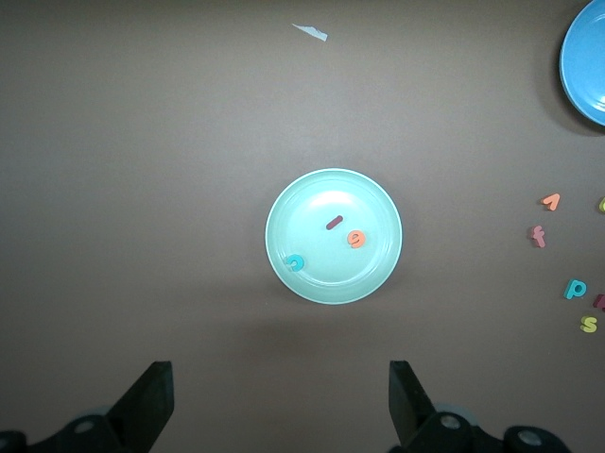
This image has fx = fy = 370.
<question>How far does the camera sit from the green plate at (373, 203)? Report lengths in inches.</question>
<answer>about 21.2 inches</answer>
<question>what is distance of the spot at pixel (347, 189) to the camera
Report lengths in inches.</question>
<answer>about 21.3 inches</answer>
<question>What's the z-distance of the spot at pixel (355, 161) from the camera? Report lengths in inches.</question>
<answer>about 21.5 inches</answer>
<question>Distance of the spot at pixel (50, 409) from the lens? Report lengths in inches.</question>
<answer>about 22.5 inches</answer>
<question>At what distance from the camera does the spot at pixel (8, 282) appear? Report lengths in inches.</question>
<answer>about 22.0 inches</answer>
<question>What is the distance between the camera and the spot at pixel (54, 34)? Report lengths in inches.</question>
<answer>about 21.0 inches</answer>
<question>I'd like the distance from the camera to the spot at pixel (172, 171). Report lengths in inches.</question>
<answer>about 21.5 inches</answer>
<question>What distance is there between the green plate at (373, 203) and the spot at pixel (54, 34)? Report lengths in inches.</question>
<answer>about 20.9 inches</answer>
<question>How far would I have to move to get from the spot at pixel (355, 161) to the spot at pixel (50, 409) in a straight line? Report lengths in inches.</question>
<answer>about 24.1 inches</answer>
